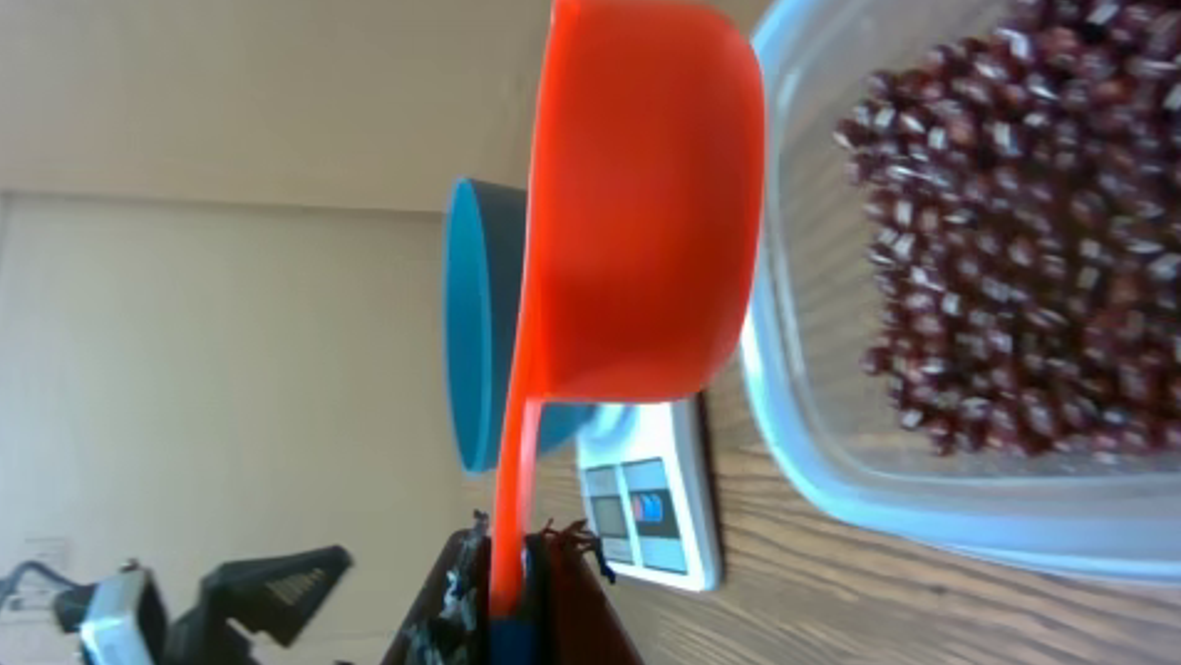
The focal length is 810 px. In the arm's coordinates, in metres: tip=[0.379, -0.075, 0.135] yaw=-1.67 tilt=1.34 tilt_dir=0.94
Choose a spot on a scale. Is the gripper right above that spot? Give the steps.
Scale: pixel (636, 442)
Spot straight below the gripper: (1035, 537)
Offset right in the picture: about -0.301 m
Offset up in the picture: about -0.020 m, after correcting for the viewing angle (in raw pixels, the point is above the landing spot)
Picture right, in the arm's axes = (cos(yaw), sin(yaw)) = (cos(-1.67), sin(-1.67)) = (-0.099, -0.995)
Picture up, in the arm's axes = (-sin(yaw), cos(yaw)) = (0.995, -0.099)
Move = offset right * picture right + offset up * picture up = -0.301 * (-0.099, -0.995) + (-0.020) * (0.995, -0.099) = (0.010, 0.301) m
New position = tip + move = (0.379, -0.075) + (0.010, 0.301) = (0.389, 0.226) m
Distance to move = sqrt(0.010^2 + 0.301^2) = 0.301 m
Lined up (within 0.02 m)? 0.301 >= 0.02, so no
